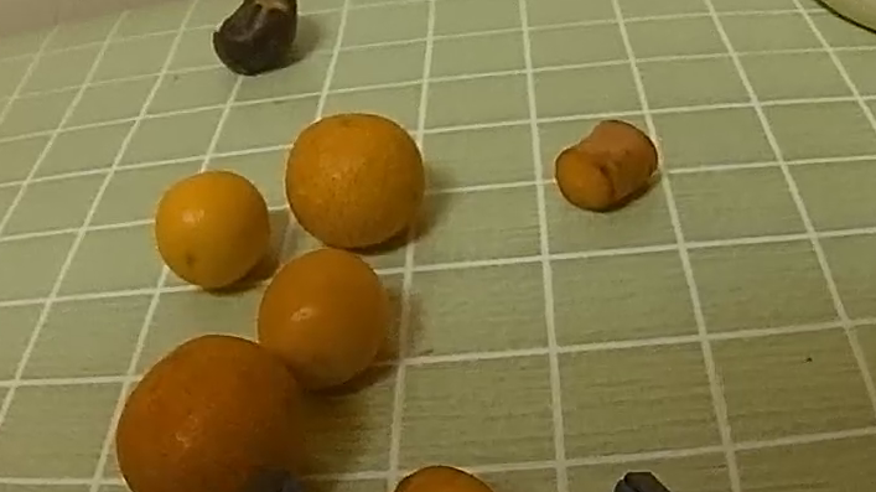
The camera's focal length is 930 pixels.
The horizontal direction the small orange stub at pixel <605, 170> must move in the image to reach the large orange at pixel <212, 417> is left.
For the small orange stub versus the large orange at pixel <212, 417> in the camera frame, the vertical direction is up.
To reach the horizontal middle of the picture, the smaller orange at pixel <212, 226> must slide right.
